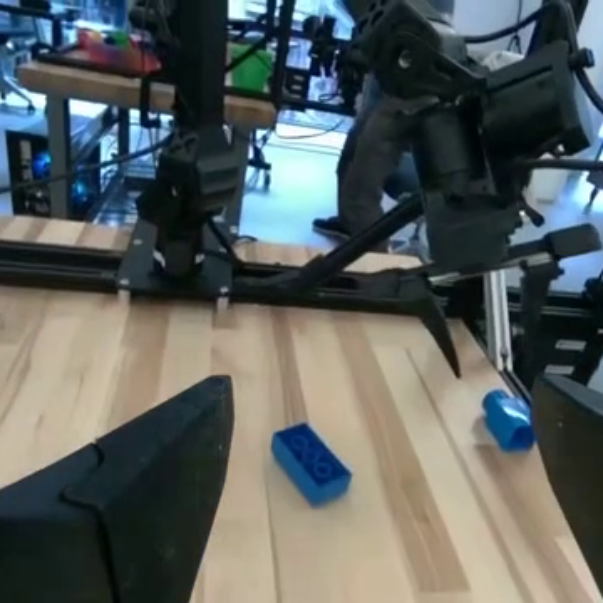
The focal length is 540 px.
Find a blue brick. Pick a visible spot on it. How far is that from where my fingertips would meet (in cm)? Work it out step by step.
Where the fingertips would meet: at (392, 401), depth ≈ 11.0 cm
Blue brick: at (310, 463), depth ≈ 41.0 cm
Ahead = object depth - fingertip depth = 41.0 - 11.0 = 30.0 cm
Right of the fingertips ≈ -3.4 cm
Down from the fingertips ≈ 9.9 cm
Total distance = √(ahead² + right² + down²) = √(30.0² + (-3.4)² + 9.9²) = 31.8 cm
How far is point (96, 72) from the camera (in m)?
1.72
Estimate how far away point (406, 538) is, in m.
0.40
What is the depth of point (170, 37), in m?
0.52
